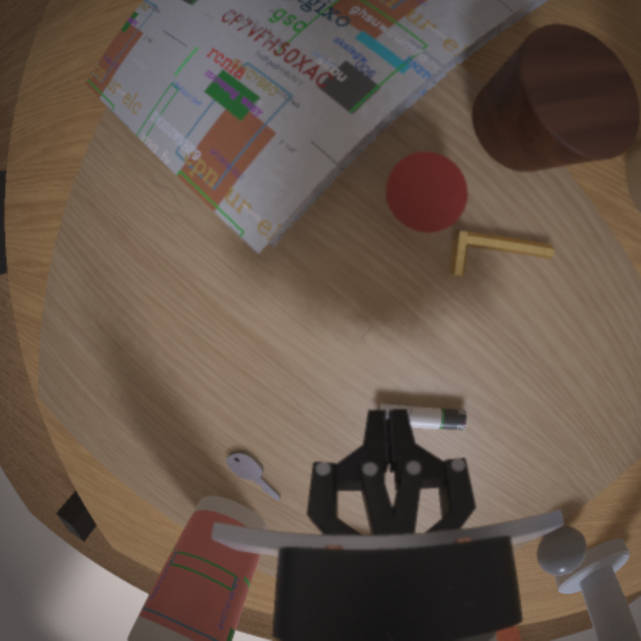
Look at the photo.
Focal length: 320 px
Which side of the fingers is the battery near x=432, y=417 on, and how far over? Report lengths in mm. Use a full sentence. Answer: The left/right gap between the gripper fingers and the battery near x=432, y=417 measures 25 mm right.
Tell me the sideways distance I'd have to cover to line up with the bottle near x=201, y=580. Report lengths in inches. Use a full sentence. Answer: To line the gripper up with the bottle near x=201, y=580, it needs to move 4 in left.
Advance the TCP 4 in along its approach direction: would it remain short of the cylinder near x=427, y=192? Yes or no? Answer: No
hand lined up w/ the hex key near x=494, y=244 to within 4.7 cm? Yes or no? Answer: No
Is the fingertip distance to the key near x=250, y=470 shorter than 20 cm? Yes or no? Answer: Yes
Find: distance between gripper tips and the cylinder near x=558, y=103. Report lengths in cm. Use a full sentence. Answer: The gap from the gripper tips to the cylinder near x=558, y=103 is around 12 cm.
